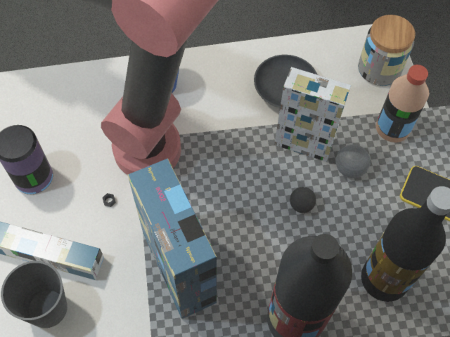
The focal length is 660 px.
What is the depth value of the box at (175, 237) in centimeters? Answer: 84.2 centimeters.
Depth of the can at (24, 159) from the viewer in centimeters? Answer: 99.9 centimeters.
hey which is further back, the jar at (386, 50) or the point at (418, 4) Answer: The point at (418, 4).
